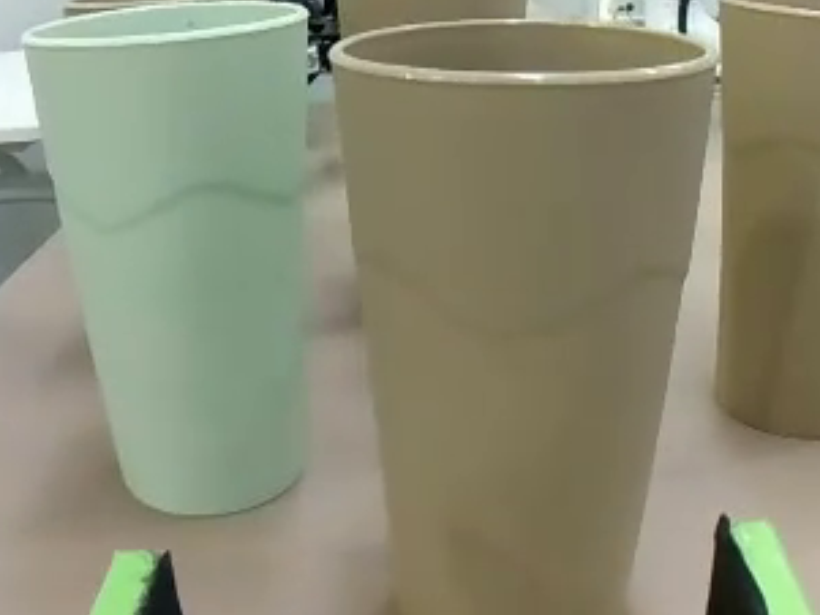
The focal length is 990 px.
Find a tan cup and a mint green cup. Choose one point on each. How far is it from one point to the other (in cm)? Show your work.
Tan cup: at (524, 156), depth ≈ 18.5 cm
Mint green cup: at (172, 107), depth ≈ 26.3 cm
Gap across the image ≈ 8.4 cm
Depth gap = 26.3 − 18.5 = 7.8 cm
Straight-line distance = √(gap across the image² + depth gap²) = √(8.4² + 7.8²) = 11.5 cm
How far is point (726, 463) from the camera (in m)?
0.337
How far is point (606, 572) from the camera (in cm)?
24.1
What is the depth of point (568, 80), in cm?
17.8
